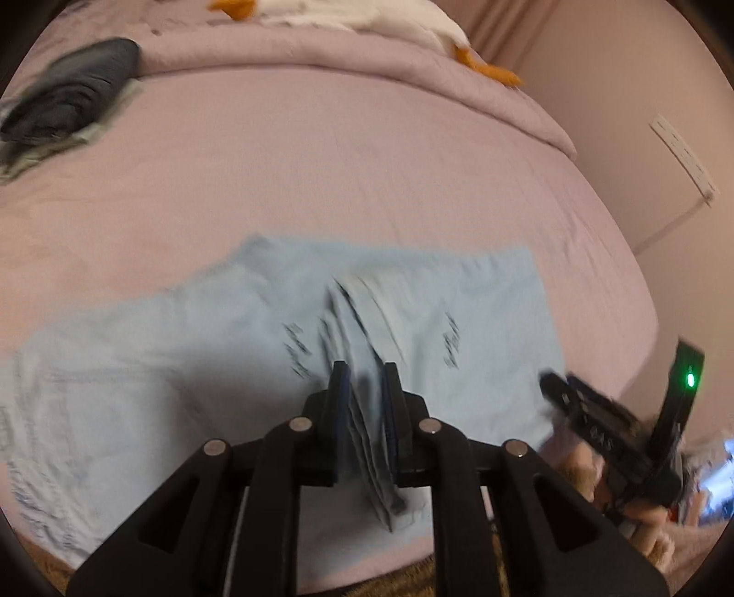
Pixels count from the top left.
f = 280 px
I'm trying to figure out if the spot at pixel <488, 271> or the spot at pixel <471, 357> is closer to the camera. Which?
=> the spot at pixel <471, 357>
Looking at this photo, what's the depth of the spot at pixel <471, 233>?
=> 0.269 m
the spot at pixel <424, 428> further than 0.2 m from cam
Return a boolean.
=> false
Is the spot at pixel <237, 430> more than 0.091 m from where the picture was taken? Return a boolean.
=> true
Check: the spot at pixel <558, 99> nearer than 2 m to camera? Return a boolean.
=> true
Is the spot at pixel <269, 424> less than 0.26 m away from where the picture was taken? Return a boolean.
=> true
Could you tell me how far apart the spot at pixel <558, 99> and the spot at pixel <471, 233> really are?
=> 1.405 m
